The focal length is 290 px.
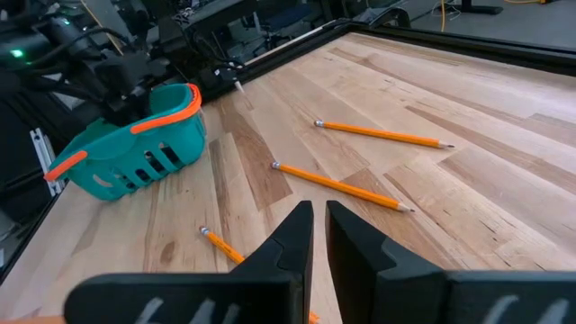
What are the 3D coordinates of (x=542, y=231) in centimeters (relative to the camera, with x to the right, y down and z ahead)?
(17.6, 4.8, 20.2)

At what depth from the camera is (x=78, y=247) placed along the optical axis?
1.313 ft

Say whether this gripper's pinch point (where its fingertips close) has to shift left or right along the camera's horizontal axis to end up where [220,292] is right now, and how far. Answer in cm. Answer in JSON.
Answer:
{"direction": "left", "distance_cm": 1.9}

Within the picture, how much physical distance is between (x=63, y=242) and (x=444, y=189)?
510mm

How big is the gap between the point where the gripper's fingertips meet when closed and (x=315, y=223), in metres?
0.18

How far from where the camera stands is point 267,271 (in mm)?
58

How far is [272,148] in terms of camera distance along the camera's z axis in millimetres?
424

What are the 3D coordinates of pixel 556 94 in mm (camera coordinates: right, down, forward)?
(276, -71, 300)

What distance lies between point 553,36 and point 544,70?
2.72m

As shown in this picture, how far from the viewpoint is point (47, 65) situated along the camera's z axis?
1.180 feet

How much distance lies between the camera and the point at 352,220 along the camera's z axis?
3.42 inches

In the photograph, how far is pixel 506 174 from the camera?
0.25 meters

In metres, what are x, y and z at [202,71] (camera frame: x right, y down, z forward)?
(-0.208, -0.214, 0.674)

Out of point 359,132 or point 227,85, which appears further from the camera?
point 227,85

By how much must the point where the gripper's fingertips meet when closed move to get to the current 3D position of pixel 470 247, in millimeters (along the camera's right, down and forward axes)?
(120, 43, 102)

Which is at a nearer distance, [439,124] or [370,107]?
[439,124]

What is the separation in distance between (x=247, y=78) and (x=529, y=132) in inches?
23.25

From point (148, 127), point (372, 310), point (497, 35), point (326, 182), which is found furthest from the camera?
point (497, 35)

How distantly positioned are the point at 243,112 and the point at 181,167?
16.6cm

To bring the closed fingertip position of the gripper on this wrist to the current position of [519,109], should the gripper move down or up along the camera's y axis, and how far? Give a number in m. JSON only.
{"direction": "up", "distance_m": 0.075}

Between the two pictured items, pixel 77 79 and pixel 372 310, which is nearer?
pixel 372 310

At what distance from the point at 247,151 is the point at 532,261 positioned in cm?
34.9

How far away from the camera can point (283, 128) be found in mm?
460

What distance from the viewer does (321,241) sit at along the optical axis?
264 mm

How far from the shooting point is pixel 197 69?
670 mm

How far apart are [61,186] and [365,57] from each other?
2.224 feet

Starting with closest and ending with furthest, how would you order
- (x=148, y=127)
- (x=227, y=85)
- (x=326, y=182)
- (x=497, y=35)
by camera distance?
(x=326, y=182), (x=148, y=127), (x=227, y=85), (x=497, y=35)
